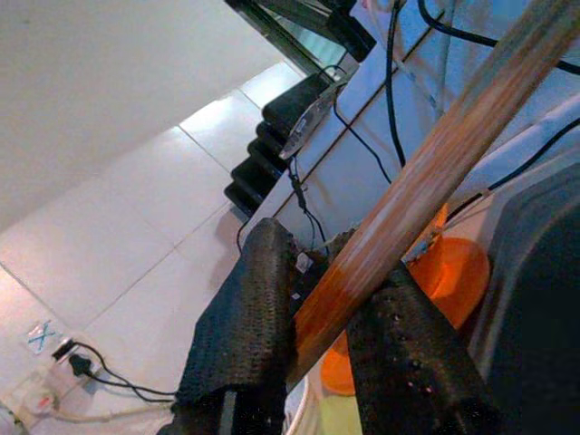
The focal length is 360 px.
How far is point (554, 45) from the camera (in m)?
0.072
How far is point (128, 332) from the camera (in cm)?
76.0
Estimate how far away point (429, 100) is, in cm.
43.5
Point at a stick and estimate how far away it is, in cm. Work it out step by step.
Pixel: (427, 172)
Edges: (405, 167), (446, 200)
Apparent size = sqrt((446 - 405)**2 + (200 - 167)**2) = 53 px
True size ~ 1.1 cm
Distance = focal length * true size / apparent size = 360 * 1.1 / 53 = 7.5 cm
